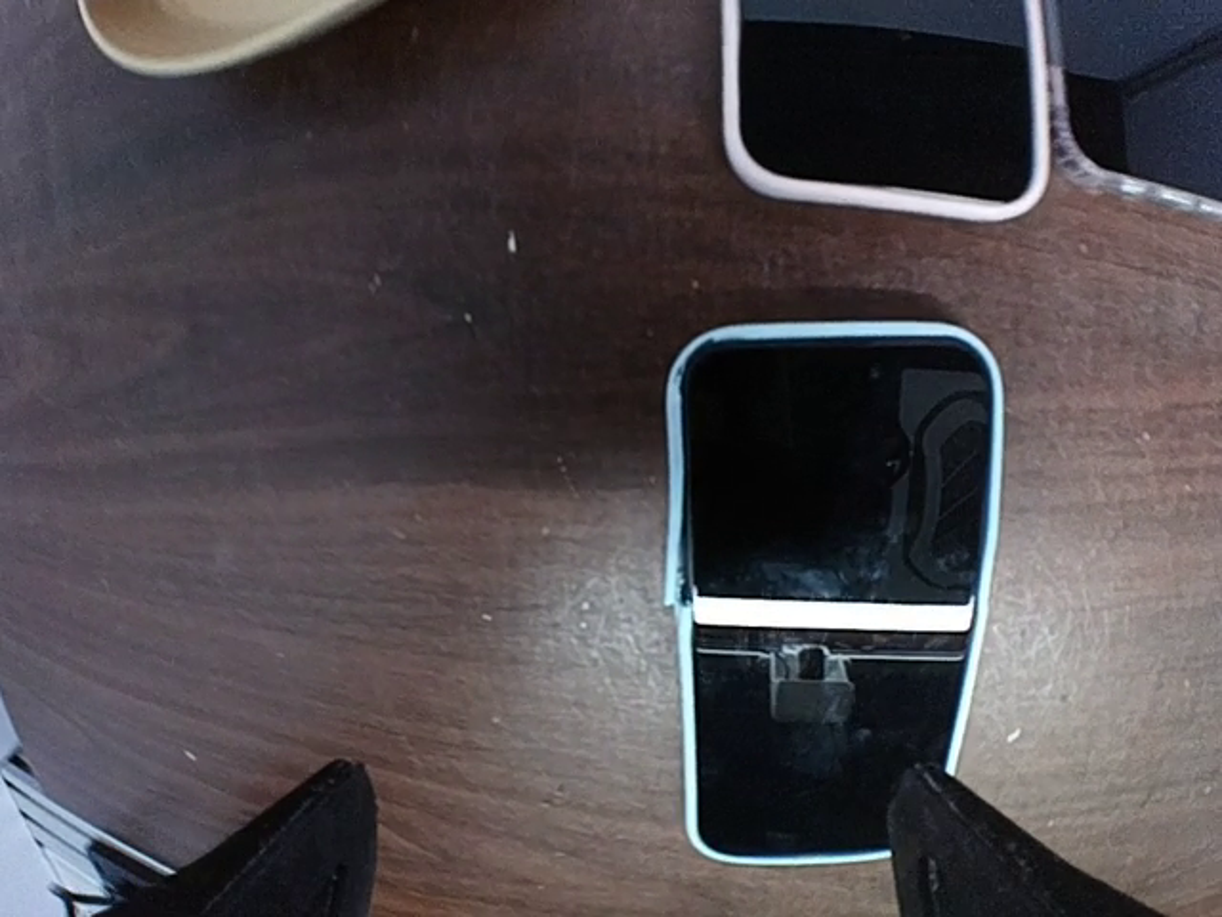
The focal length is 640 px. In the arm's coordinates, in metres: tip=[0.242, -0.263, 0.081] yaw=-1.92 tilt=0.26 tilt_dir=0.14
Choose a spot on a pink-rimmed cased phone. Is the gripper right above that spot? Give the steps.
Pink-rimmed cased phone: pixel (886, 106)
Spot straight below the gripper: (670, 629)
Gap right in the image ≈ 0.049 m
Gap up in the image ≈ 0.129 m
Image right, in the arm's axes = (cos(yaw), sin(yaw)) = (cos(-1.92), sin(-1.92)) = (-0.342, -0.940)
Image up, in the arm's axes = (-sin(yaw), cos(yaw)) = (0.940, -0.342)
Move = gap right × image right + gap up × image up = 0.049 × (-0.342, -0.940) + 0.129 × (0.940, -0.342) = (0.105, -0.090) m
Goal = tip + move = (0.242, -0.263) + (0.105, -0.090) = (0.347, -0.353) m
Length of the move = √(0.105² + (-0.090)²) = 0.138 m
Lined up (within 0.02 m)? 0.138 ≥ 0.02, so no
